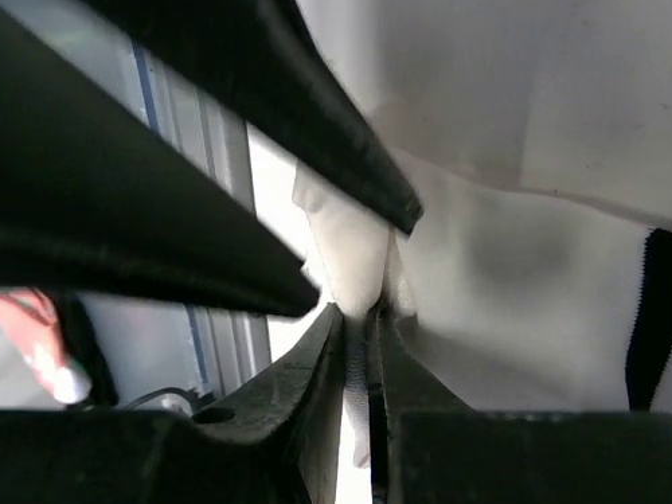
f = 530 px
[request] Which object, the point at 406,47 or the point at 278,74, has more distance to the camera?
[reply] the point at 406,47
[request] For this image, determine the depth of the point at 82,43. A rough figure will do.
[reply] 28 centimetres
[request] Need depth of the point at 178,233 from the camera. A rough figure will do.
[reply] 7 centimetres
